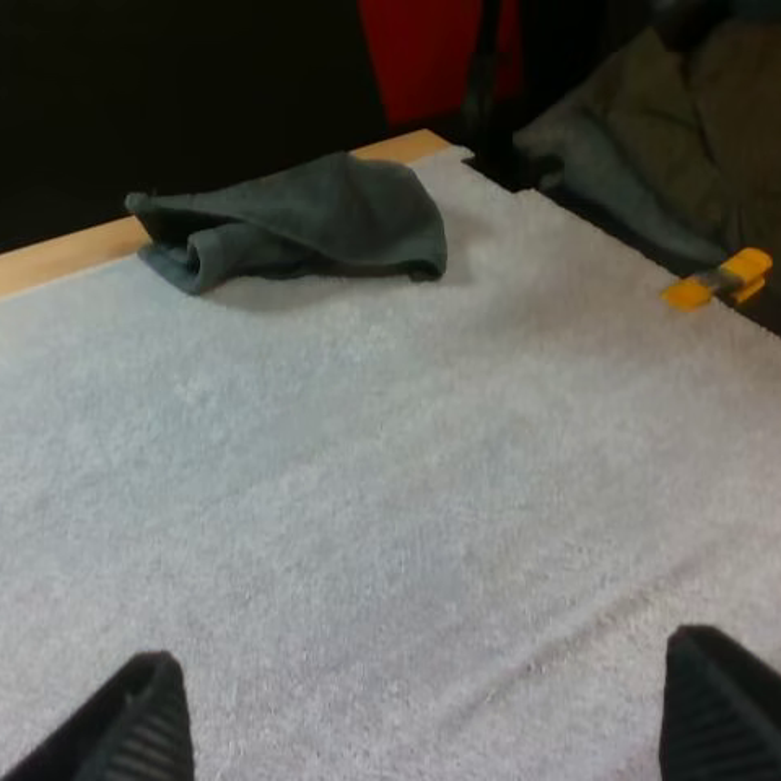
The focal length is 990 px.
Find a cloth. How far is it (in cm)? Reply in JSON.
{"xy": [344, 215], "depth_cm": 64.5}
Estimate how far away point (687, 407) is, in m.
0.586
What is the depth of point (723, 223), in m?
0.832
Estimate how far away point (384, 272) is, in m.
0.659
